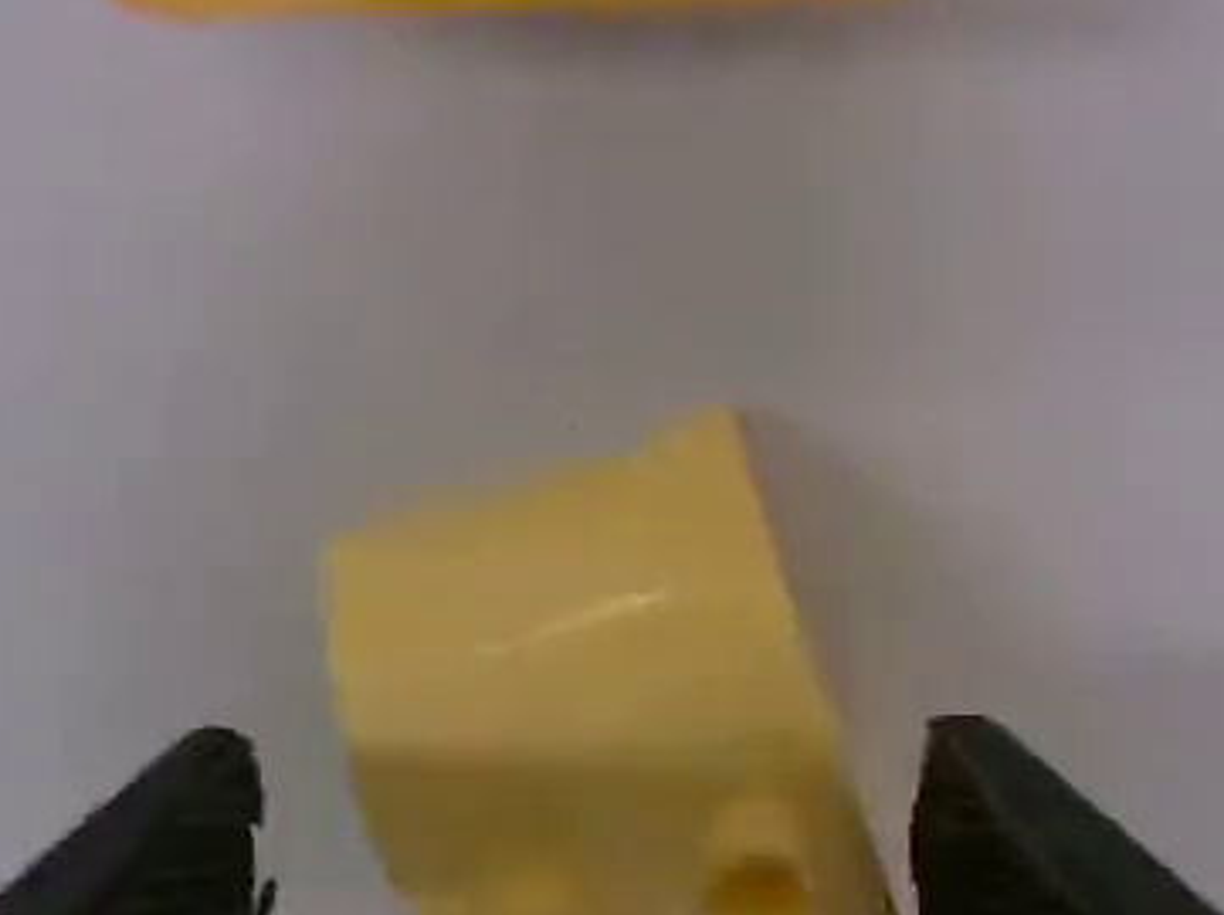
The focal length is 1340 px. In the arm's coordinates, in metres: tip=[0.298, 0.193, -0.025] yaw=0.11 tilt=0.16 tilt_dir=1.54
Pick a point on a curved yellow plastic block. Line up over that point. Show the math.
Curved yellow plastic block: pixel (588, 716)
Spot straight below the gripper: (597, 798)
Gap right in the picture: about -0.001 m
Gap up in the picture: about 0.013 m
Picture right, in the arm's axes = (cos(yaw), sin(yaw)) = (cos(0.11), sin(0.11)) = (0.994, 0.110)
Picture up, in the arm's axes = (-sin(yaw), cos(yaw)) = (-0.110, 0.994)
Move = gap right * picture right + gap up * picture up = -0.001 * (0.994, 0.110) + 0.013 * (-0.110, 0.994) = (-0.002, 0.013) m
New position = tip + move = (0.298, 0.193) + (-0.002, 0.013) = (0.296, 0.206) m
Distance to move = sqrt((-0.002)^2 + 0.013^2) = 0.013 m
Lined up before the move (within 0.02 m)? 0.013 < 0.02, so yes
